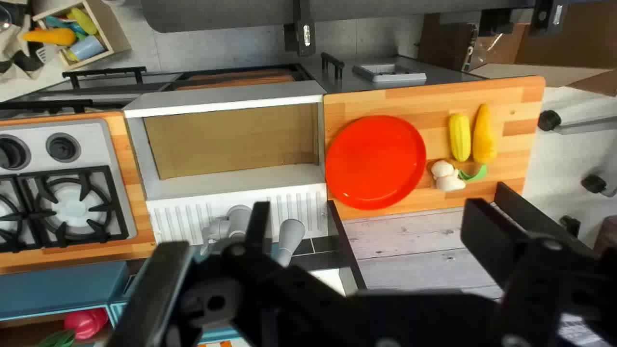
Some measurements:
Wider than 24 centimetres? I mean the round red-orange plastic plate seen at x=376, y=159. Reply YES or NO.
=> NO
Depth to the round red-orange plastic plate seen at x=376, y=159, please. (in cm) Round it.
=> 64 centimetres
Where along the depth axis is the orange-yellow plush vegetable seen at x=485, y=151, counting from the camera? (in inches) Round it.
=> 25 inches
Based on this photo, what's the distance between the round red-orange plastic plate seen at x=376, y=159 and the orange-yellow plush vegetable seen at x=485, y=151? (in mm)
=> 197 millimetres
